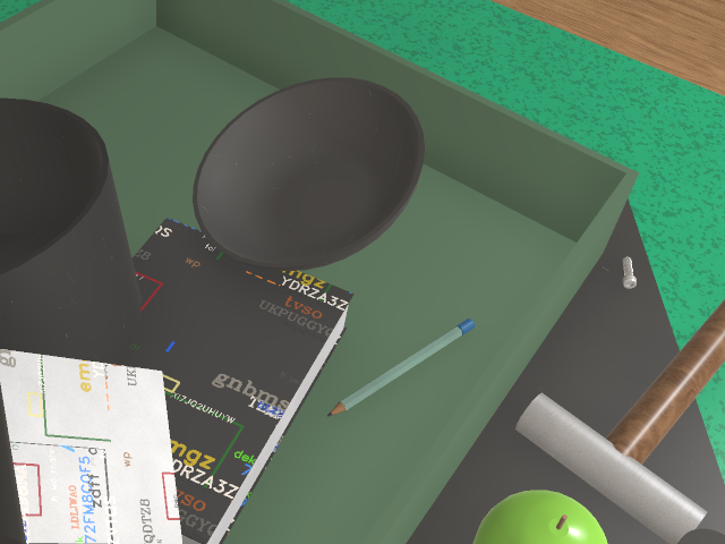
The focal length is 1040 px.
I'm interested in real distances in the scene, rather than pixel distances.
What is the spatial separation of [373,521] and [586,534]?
4.53 inches

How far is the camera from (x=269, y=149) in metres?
0.675

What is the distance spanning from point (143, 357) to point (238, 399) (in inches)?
2.27

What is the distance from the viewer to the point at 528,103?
0.840 metres

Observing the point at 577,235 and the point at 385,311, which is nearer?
the point at 385,311

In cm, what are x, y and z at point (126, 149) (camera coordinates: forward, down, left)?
(72.6, -8.6, 16.5)

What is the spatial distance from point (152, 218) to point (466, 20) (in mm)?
371

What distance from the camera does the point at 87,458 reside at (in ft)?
1.474

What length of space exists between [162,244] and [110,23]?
0.781ft

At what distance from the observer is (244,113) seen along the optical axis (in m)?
0.667

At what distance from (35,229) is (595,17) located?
78.63 inches

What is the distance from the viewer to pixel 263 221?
654 mm

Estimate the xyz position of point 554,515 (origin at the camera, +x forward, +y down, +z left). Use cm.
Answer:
(50.3, 11.7, -9.3)

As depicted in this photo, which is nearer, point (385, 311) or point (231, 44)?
point (385, 311)

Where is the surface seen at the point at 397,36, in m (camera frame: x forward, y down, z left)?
(0.878, -0.198, -0.029)

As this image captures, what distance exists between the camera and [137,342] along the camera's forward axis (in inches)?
22.47

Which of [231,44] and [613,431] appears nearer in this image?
[613,431]

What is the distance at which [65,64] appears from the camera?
754 millimetres

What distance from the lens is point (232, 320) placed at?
59.2 cm

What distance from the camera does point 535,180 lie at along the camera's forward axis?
718 millimetres

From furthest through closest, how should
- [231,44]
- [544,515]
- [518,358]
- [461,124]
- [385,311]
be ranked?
[231,44] > [461,124] > [385,311] > [518,358] > [544,515]

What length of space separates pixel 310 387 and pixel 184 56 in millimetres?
328

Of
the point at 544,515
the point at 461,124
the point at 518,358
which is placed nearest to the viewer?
the point at 544,515
